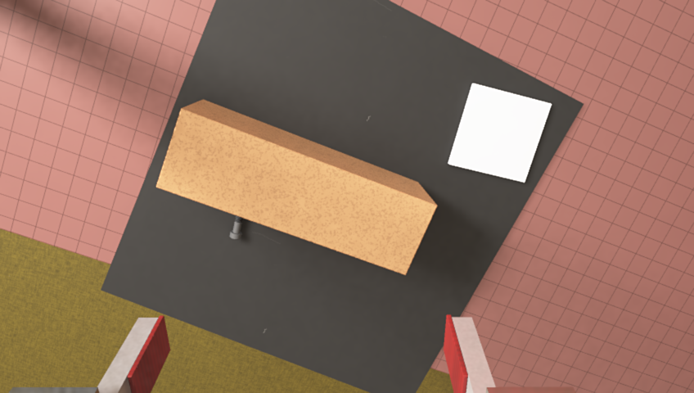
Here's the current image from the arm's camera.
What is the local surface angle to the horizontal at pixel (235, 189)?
around 0°
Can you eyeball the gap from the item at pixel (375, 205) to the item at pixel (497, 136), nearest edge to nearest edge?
around 0.039 metres
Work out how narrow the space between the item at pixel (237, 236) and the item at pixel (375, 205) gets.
around 0.018 metres
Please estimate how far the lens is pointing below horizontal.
around 74°
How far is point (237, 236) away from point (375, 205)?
around 0.170 metres
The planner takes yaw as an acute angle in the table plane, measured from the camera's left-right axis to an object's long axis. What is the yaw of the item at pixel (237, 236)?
around 76°
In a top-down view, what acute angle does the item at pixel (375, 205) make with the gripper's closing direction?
around 22°
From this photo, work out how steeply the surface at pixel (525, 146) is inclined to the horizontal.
around 0°
